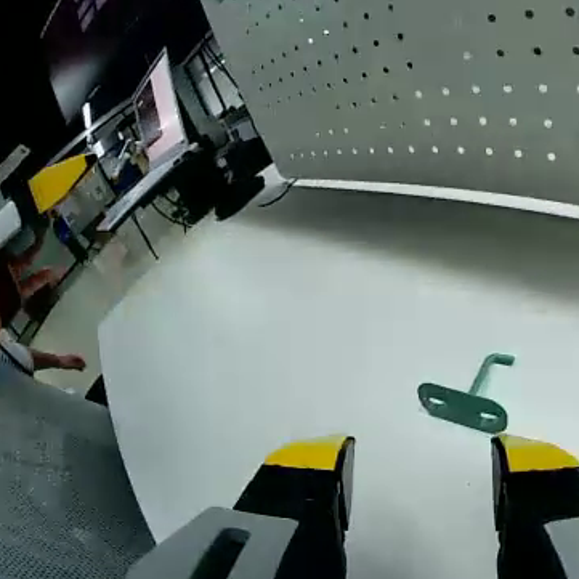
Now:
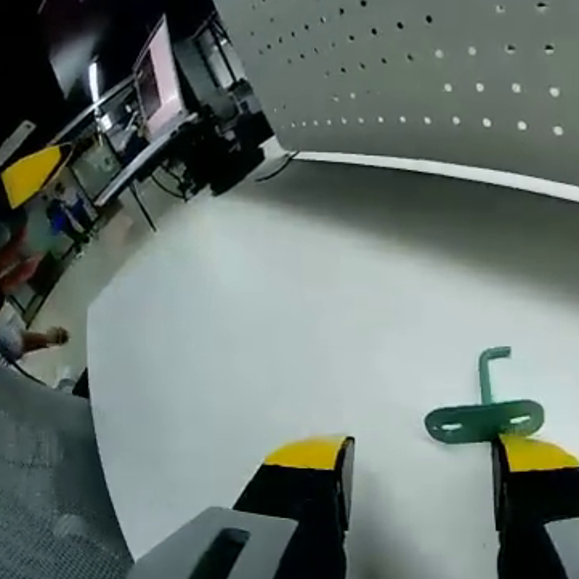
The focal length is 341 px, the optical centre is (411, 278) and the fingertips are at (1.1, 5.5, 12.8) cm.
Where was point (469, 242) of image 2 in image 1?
[464, 253]
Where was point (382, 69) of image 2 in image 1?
[377, 106]
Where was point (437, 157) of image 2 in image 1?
[431, 182]
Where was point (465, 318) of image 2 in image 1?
[462, 324]
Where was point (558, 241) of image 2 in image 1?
[546, 249]
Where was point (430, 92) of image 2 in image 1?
[423, 125]
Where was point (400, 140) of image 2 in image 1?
[395, 167]
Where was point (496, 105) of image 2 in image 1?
[485, 135]
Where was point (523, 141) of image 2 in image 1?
[513, 166]
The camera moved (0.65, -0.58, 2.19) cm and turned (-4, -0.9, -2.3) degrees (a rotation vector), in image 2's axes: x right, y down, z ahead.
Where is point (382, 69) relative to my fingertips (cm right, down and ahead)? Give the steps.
Same point in image 1: (377, 106)
Lens distortion: too large to triangulate
Depth ≈ 22.5 cm
Right of the camera ≈ -2.2 cm
Down from the camera ≈ -16.0 cm
From the fingertips = (right, down, depth) - fingertips = (-2.2, -16.0, 22.5) - (1.1, 5.5, 12.8) = (-3.3, -21.5, 9.7) cm
Between the fingers? no
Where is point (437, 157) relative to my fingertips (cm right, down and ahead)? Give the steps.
Same point in image 1: (431, 182)
Lens distortion: small
With the camera's turn undone = (431, 182) rotated by (4, 0.9, 2.3) degrees = (441, 157)
Disparity in x = 441 - 437 = 4 px, too small to triangulate
Depth ≈ 26.2 cm
Right of the camera ≈ 2.0 cm
Down from the camera ≈ -9.7 cm
From the fingertips = (right, down, depth) - fingertips = (2.0, -9.7, 26.2) - (1.1, 5.5, 12.8) = (0.9, -15.2, 13.4) cm
Between the fingers? no
